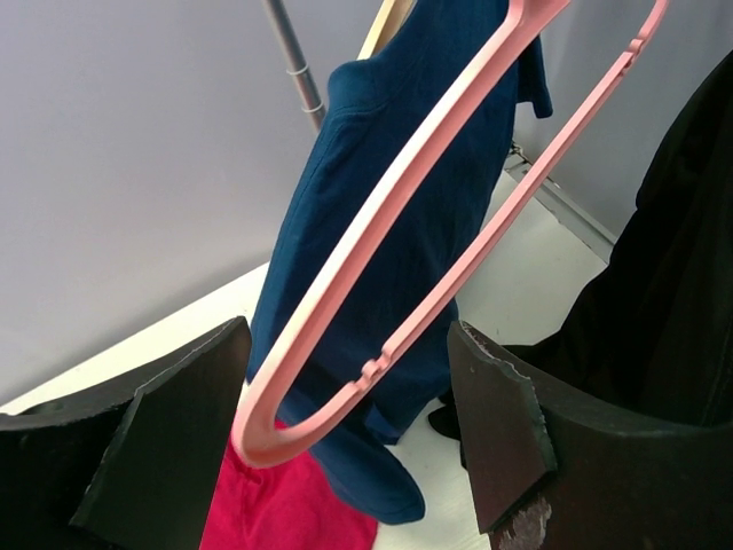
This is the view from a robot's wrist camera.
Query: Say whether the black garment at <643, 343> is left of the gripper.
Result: nope
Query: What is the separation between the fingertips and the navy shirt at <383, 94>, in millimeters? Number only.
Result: 129
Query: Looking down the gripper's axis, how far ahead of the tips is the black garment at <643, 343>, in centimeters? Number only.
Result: 13.5
